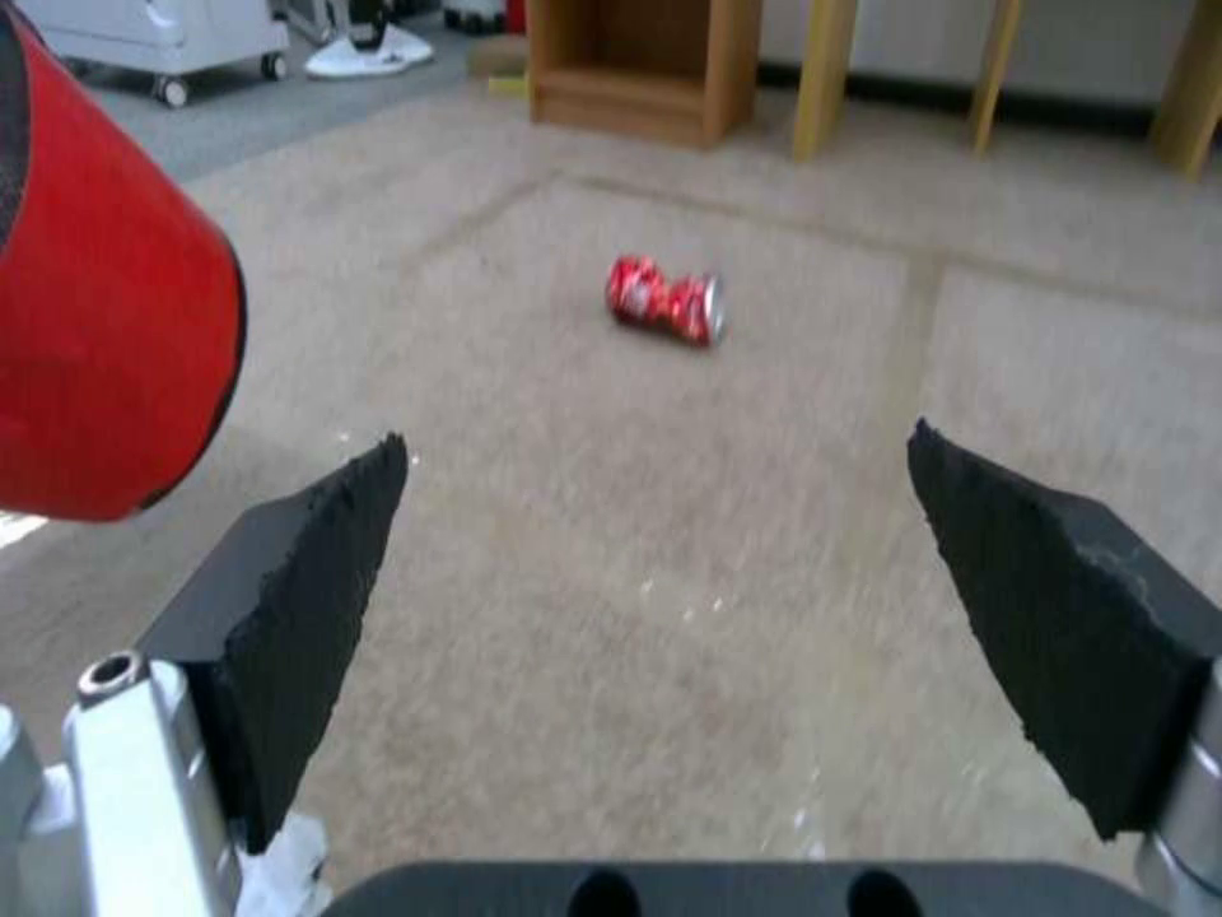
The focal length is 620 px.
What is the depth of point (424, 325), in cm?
70.6
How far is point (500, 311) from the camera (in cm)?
73.0
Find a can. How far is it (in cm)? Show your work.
Pixel: (665, 302)
Edges: (607, 284), (722, 315)
Size in the image = √((722 - 607)² + (315 - 284)²) = 119 px
Actual size ≈ 12.9 cm
Distance = focal length · actual size / size in the image = 620 · 12.9 / 119 = 67.2 cm
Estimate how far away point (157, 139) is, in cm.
123.6
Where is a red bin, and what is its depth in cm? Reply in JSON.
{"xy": [102, 320], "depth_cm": 30.7}
